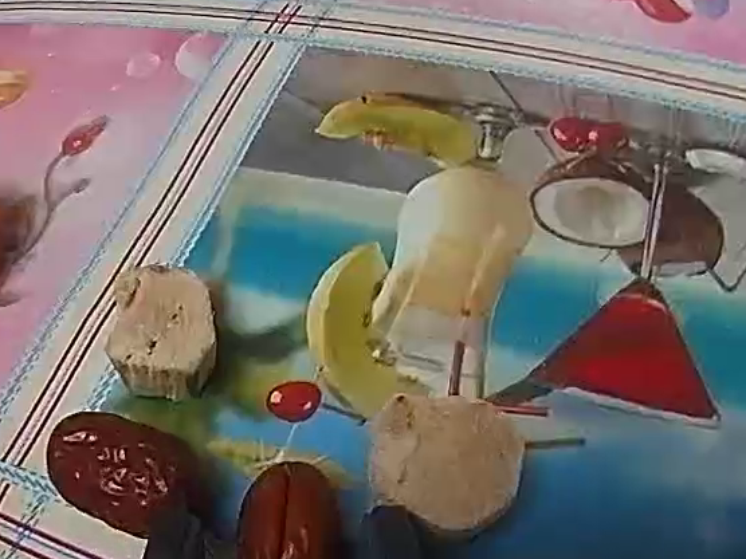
[request] Reading the scene left to right like a line of text, which comes first, the pale beige chunk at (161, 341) or the brown nut at (289, 552)?
[reply] the pale beige chunk
[request] Which direction, right or left in the image, do you nudge the pale beige chunk to move it farther from the brown nut at (289, 552)?
[reply] left
[request] Sorting by position in the frame with the lowest in the image listed first, which of the brown nut at (289, 552) or the pale beige chunk comes first?
[reply] the brown nut
